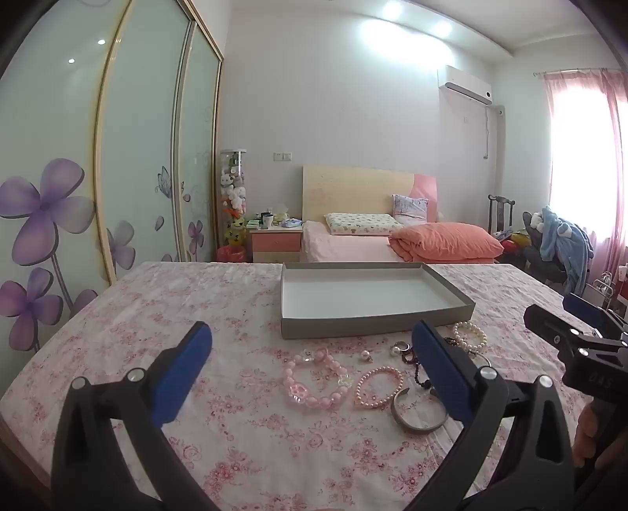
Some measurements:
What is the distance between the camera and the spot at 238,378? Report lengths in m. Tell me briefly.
The spot at 238,378 sits about 0.24 m away.

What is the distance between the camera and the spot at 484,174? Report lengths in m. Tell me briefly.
It's 2.47 m away.

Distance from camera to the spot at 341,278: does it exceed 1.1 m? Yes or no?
no

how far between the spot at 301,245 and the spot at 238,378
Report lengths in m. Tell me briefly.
Estimated: 1.94 m.

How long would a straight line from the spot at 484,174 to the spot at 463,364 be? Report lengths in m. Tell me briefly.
roughly 3.47 m

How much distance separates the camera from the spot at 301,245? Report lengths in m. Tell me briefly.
Roughly 2.16 m from the viewpoint.

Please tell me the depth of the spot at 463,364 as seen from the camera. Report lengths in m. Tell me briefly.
About 0.07 m from the camera.

